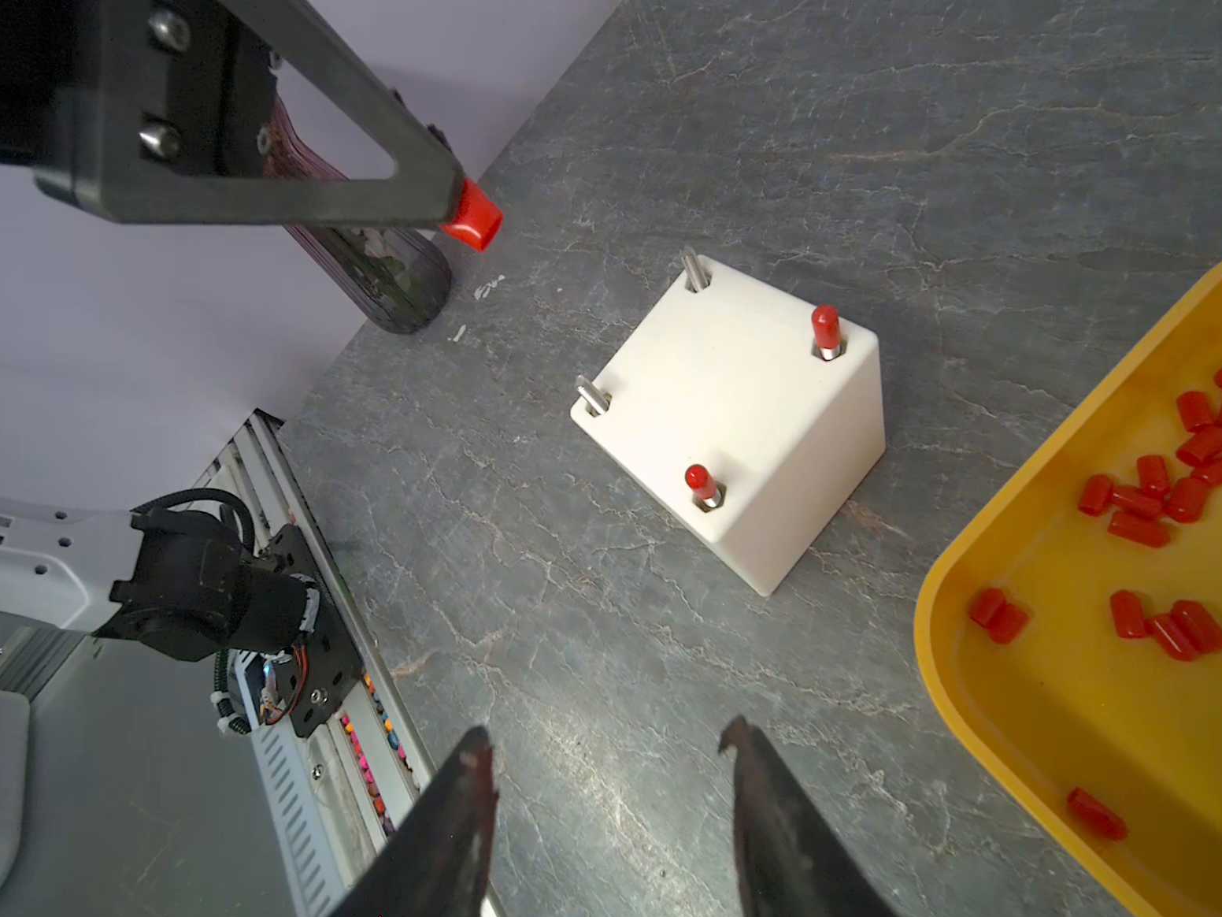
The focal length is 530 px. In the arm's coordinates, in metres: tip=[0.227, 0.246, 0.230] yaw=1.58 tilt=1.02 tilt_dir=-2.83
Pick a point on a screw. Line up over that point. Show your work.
Screw: at (164, 34)
Where the gripper would land: (800, 765)
Offset right in the image ≈ -0.051 m
Offset up in the image ≈ 0.110 m
Image right, in the arm's axes = (cos(yaw), sin(yaw)) = (cos(1.58), sin(1.58)) = (-0.009, 1.000)
Image up, in the arm's axes = (-sin(yaw), cos(yaw)) = (-1.000, -0.009)
Move = offset right · image right + offset up · image up = -0.051 · (-0.009, 1.000) + 0.110 · (-1.000, -0.009) = (-0.110, -0.052) m
New position = tip + move = (0.227, 0.246) + (-0.110, -0.052) = (0.117, 0.194) m
Length of the move = √((-0.110)² + (-0.052)²) = 0.122 m
Lined up already (within 0.02 m)? 0.122 ≥ 0.02, so no
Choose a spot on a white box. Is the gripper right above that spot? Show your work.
White box: at (721, 388)
Where the gripper would land: (800, 765)
Offset right in the image ≈ 0.004 m
Offset up in the image ≈ 0.143 m
Image right, in the arm's axes = (cos(yaw), sin(yaw)) = (cos(1.58), sin(1.58)) = (-0.009, 1.000)
Image up, in the arm's axes = (-sin(yaw), cos(yaw)) = (-1.000, -0.009)
Move = offset right · image right + offset up · image up = 0.004 · (-0.009, 1.000) + 0.143 · (-1.000, -0.009) = (-0.143, 0.003) m
New position = tip + move = (0.227, 0.246) + (-0.143, 0.003) = (0.084, 0.249) m
Length of the move = √((-0.143)² + 0.003²) = 0.143 m
Lined up (within 0.02 m)? 0.143 ≥ 0.02, so no
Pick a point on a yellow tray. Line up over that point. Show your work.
Yellow tray: at (1214, 746)
Where the gripper would land: (800, 765)
Offset right in the image ≈ 0.158 m
Offset up in the image ≈ 0.008 m
Image right, in the arm's axes = (cos(yaw), sin(yaw)) = (cos(1.58), sin(1.58)) = (-0.009, 1.000)
Image up, in the arm's axes = (-sin(yaw), cos(yaw)) = (-1.000, -0.009)
Move = offset right · image right + offset up · image up = 0.158 · (-0.009, 1.000) + 0.008 · (-1.000, -0.009) = (-0.009, 0.158) m
New position = tip + move = (0.227, 0.246) + (-0.009, 0.158) = (0.218, 0.404) m
Length of the move = √((-0.009)² + 0.158²) = 0.158 m
Lined up already (within 0.02 m)? 0.158 ≥ 0.02, so no
